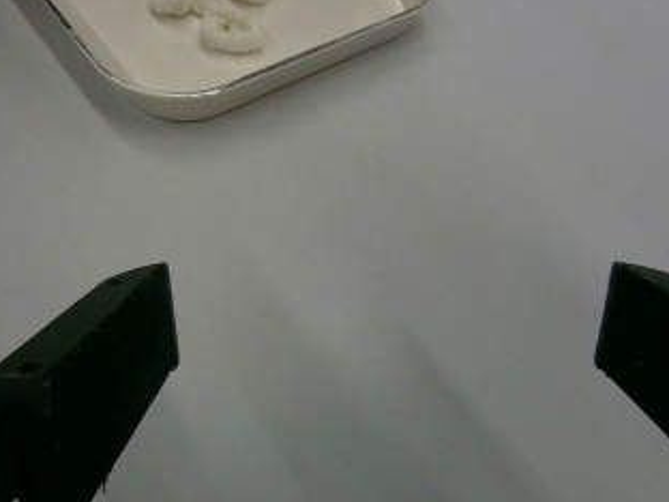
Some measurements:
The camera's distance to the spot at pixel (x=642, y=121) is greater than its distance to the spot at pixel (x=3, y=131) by 5.6 cm.
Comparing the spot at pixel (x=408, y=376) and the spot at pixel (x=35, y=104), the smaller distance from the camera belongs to the spot at pixel (x=408, y=376).
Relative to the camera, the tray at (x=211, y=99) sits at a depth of 15.3 cm.
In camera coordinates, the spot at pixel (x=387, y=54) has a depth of 20.3 cm.
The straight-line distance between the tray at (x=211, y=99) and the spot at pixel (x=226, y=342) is 7.9 cm.
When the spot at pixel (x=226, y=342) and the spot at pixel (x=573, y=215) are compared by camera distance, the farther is the spot at pixel (x=573, y=215).
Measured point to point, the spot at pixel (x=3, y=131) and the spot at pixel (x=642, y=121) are 25.6 cm apart.
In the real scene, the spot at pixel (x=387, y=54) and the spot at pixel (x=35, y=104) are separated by 13.7 cm, point to point.
